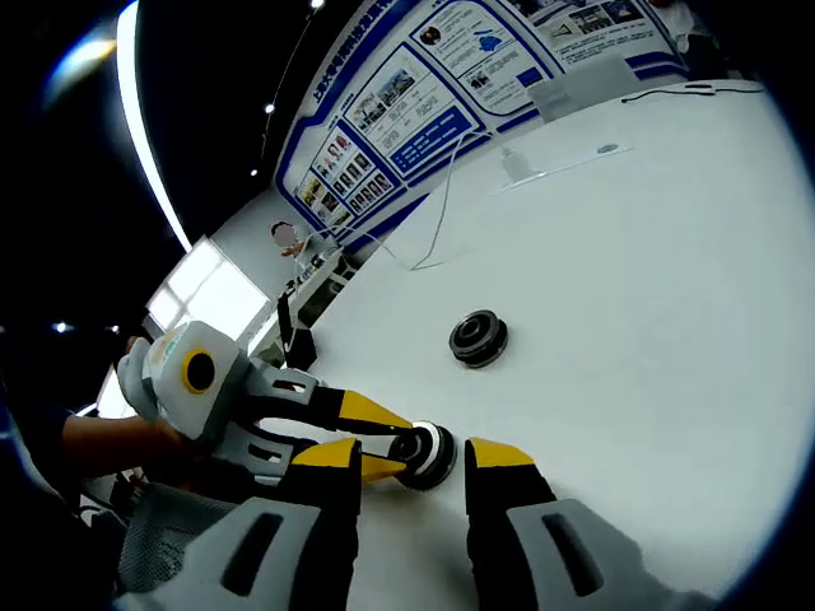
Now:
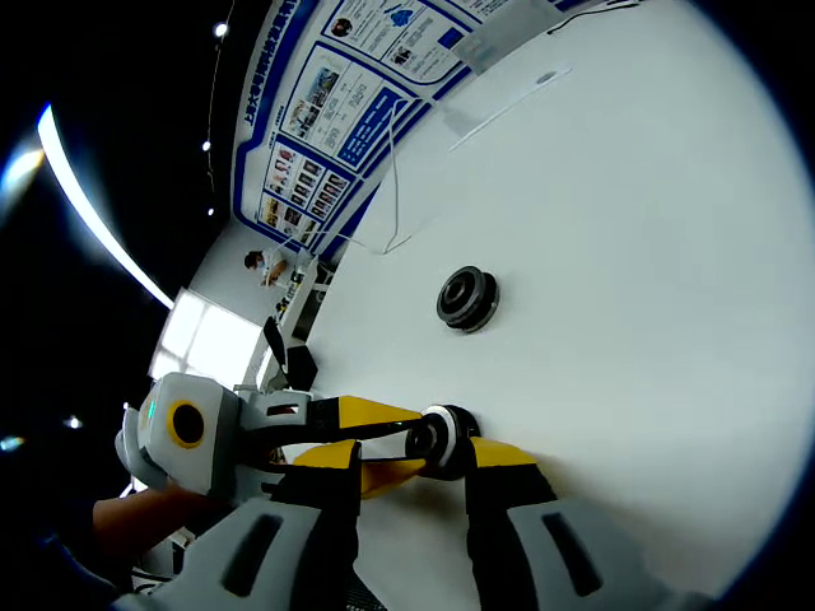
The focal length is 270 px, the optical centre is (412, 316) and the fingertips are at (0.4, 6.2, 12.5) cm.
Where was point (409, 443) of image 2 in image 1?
[394, 447]
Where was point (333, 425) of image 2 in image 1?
[332, 413]
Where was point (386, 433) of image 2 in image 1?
[377, 433]
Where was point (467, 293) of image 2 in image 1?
[481, 334]
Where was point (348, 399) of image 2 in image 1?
[353, 394]
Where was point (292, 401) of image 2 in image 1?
[300, 381]
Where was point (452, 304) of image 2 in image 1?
[465, 340]
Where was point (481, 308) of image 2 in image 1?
[489, 350]
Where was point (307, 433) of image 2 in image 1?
[306, 413]
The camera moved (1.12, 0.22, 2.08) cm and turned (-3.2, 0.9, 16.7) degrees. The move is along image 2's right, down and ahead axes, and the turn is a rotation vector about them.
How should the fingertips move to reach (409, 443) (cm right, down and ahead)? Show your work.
Match in image 1: (394, 447)
Lens distortion: too large to triangulate
Depth by eye ≈ 13.8 cm
Right of the camera ≈ -0.2 cm
Down from the camera ≈ 7.1 cm
From the fingertips = (right, down, depth) − fingertips = (-0.2, 7.1, 13.8) − (0.4, 6.2, 12.5) = (-0.6, 0.9, 1.3) cm
Between the fingers? maybe
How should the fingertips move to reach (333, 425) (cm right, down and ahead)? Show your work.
Match in image 1: (332, 413)
Lens distortion: too large to triangulate
Depth by eye ≈ 13.6 cm
Right of the camera ≈ -4.4 cm
Down from the camera ≈ 6.1 cm
From the fingertips = (right, down, depth) − fingertips = (-4.4, 6.1, 13.6) − (0.4, 6.2, 12.5) = (-4.8, -0.1, 1.1) cm
Between the fingers? maybe
